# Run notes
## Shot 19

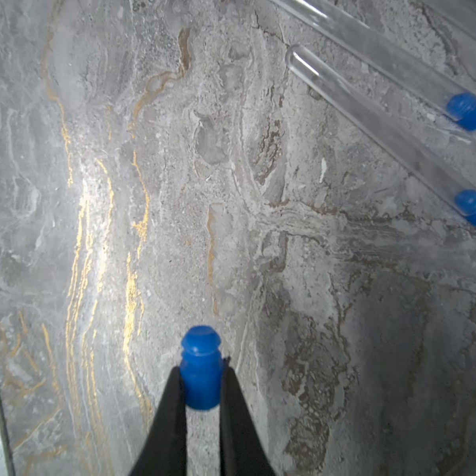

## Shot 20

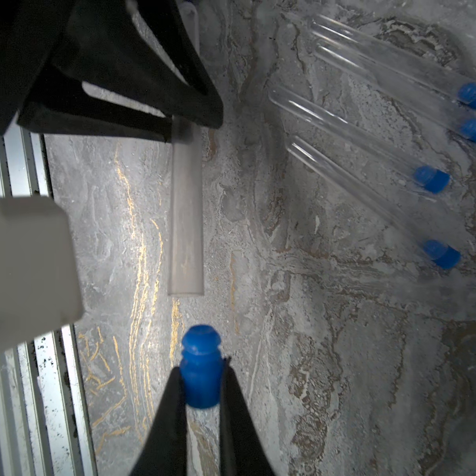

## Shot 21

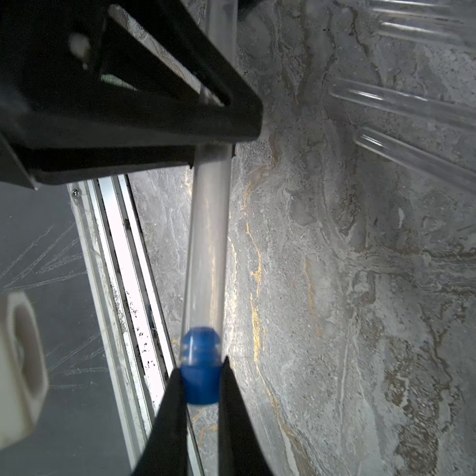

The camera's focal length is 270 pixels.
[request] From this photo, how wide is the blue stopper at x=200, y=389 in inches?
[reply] 0.5 in
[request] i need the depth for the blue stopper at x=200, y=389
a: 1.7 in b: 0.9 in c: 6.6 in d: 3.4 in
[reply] d
